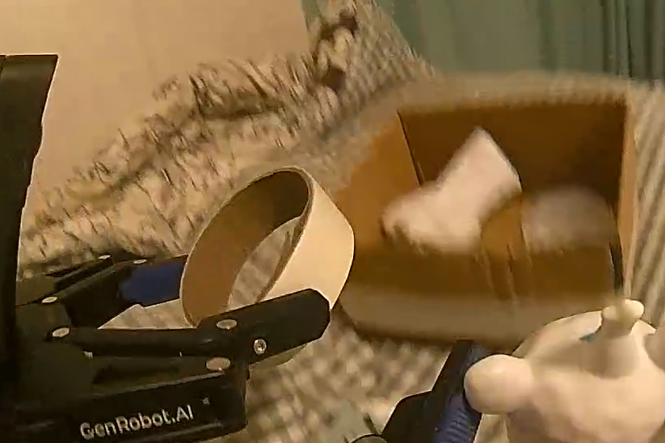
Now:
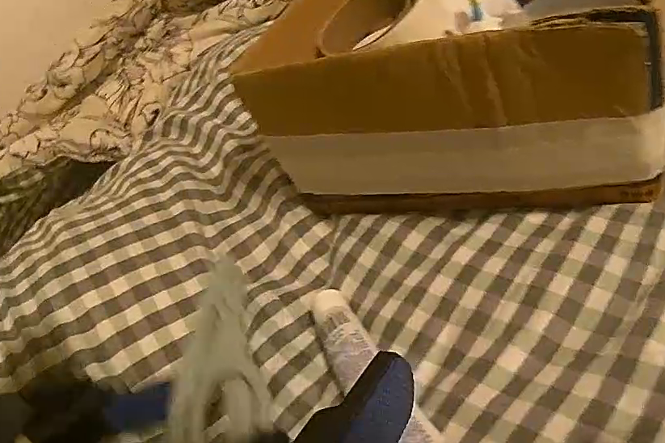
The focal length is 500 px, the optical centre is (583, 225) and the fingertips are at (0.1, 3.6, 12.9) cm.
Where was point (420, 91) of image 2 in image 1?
[460, 274]
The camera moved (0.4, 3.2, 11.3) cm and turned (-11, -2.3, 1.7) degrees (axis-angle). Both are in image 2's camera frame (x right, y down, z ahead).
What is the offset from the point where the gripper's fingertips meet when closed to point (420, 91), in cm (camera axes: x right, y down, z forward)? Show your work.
Same point in image 1: (460, 274)
Lens distortion: too large to triangulate
Depth by eye ≈ 19.9 cm
Right of the camera ≈ -6.9 cm
Down from the camera ≈ -5.7 cm
Offset = (right, down, depth) − fingertips = (-6.9, -5.7, 19.9) − (0.1, 3.6, 12.9) = (-7.0, -9.3, 7.0) cm
Between the fingers? no
